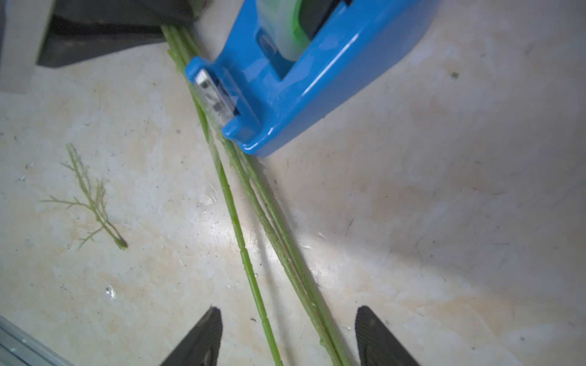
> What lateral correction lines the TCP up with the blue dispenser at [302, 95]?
right by 0.5 centimeters
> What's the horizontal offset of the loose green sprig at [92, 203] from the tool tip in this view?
left by 18.1 centimeters
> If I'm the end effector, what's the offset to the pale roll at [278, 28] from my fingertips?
left by 0.5 centimeters, up by 10.4 centimeters and forward by 3.2 centimeters
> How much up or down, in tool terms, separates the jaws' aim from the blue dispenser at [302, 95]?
up by 8.2 centimeters
